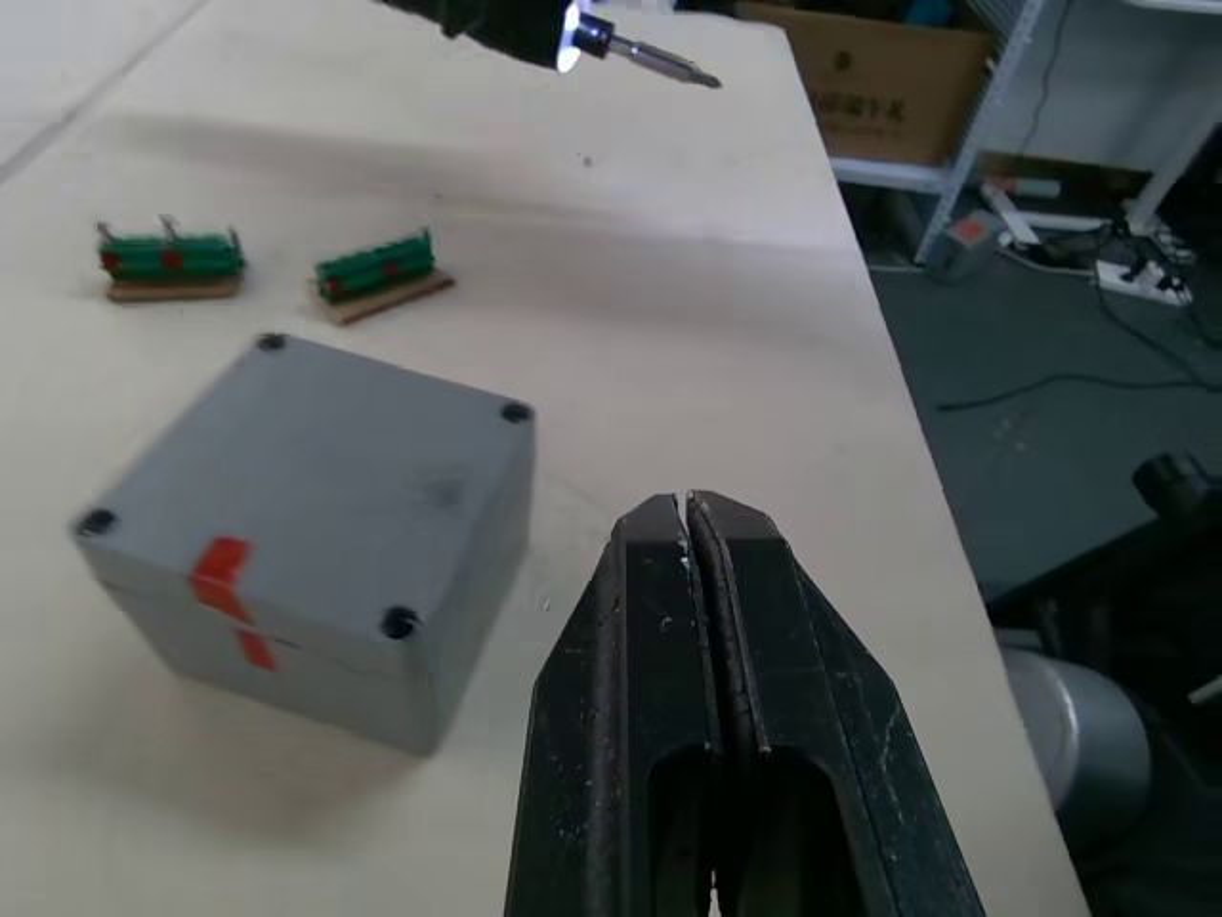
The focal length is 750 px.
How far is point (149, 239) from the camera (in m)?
0.269
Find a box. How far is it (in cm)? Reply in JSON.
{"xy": [312, 545], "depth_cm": 15.4}
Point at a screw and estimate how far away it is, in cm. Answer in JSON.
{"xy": [401, 621], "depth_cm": 14.4}
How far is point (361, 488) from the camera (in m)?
0.166
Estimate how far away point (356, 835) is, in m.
0.170
